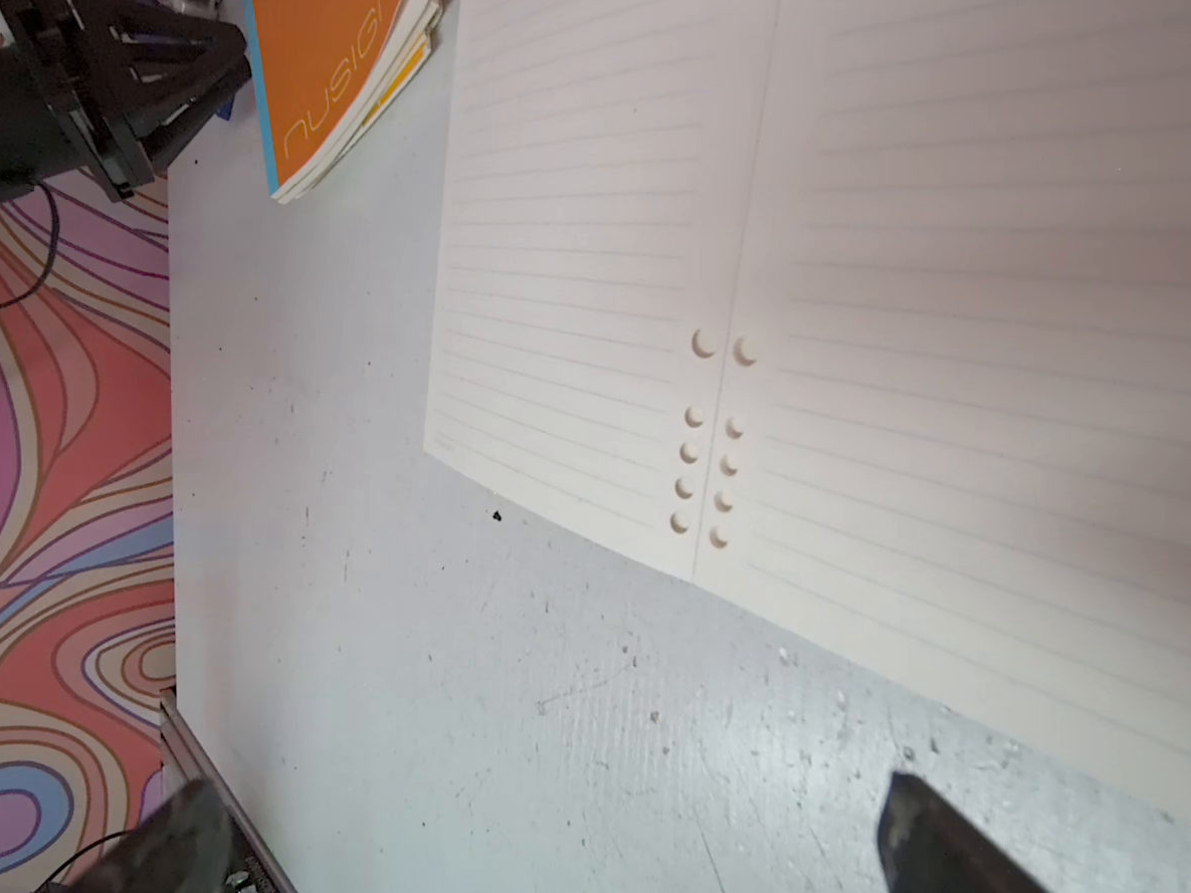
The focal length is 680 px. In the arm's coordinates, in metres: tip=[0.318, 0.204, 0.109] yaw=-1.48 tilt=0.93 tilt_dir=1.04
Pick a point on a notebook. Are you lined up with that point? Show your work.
Notebook: pixel (994, 284)
Going straight down, the gripper lands at: (866, 671)
Offset right in the picture: about 0.028 m
Offset up in the picture: about 0.081 m
Picture right, in the arm's axes = (cos(yaw), sin(yaw)) = (cos(-1.48), sin(-1.48)) = (0.091, -0.996)
Picture up, in the arm's axes = (-sin(yaw), cos(yaw)) = (0.996, 0.091)
Move = offset right * picture right + offset up * picture up = 0.028 * (0.091, -0.996) + 0.081 * (0.996, 0.091) = (0.083, -0.021) m
Goal = tip + move = (0.318, 0.204) + (0.083, -0.021) = (0.401, 0.183) m
Distance to move = sqrt(0.083^2 + (-0.021)^2) = 0.086 m
Lined up (within 0.02 m)? 0.086 >= 0.02, so no
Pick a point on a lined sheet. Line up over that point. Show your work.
Lined sheet: pixel (612, 45)
Going straight down, the gripper lands at: (866, 671)
Offset right in the picture: about -0.074 m
Offset up in the picture: about 0.168 m
Picture right, in the arm's axes = (cos(yaw), sin(yaw)) = (cos(-1.48), sin(-1.48)) = (0.091, -0.996)
Picture up, in the arm's axes = (-sin(yaw), cos(yaw)) = (0.996, 0.091)
Move = offset right * picture right + offset up * picture up = -0.074 * (0.091, -0.996) + 0.168 * (0.996, 0.091) = (0.161, 0.089) m
Goal = tip + move = (0.318, 0.204) + (0.161, 0.089) = (0.479, 0.293) m
Distance to move = sqrt(0.161^2 + 0.089^2) = 0.184 m
Lined up to begin with (within 0.02 m)? 0.184 >= 0.02, so no
